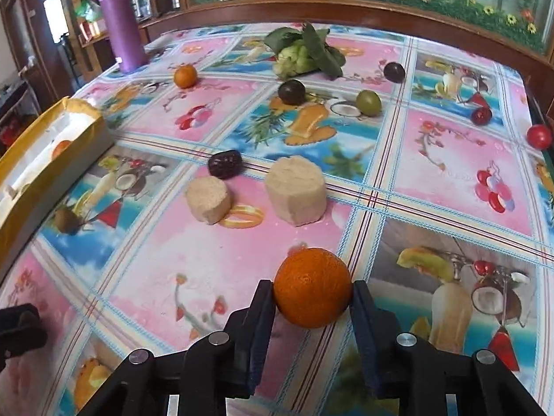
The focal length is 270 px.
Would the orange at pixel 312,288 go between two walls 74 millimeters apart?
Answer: yes
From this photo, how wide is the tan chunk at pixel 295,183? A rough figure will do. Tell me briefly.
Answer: Probably around 32 millimeters.
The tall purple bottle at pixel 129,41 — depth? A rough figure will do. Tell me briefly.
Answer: Somewhere near 348 millimeters.
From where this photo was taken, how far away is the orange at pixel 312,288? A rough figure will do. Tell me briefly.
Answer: Somewhere near 105 millimeters.
